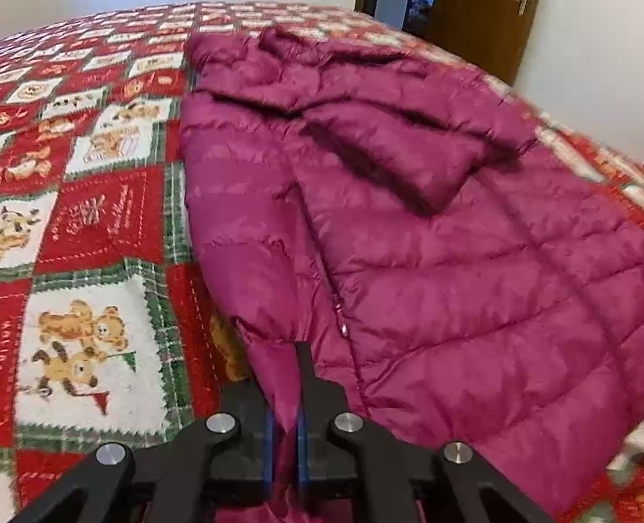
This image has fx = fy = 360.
Estimate the distance between the camera and the surface at <350, 428>. 7.7 centimetres
Check whether the distance from the camera to the surface at <434, 185> is below 10 centimetres. Answer yes or no. no
How far from the camera would you say the surface at <26, 50> is? 52.8 centimetres
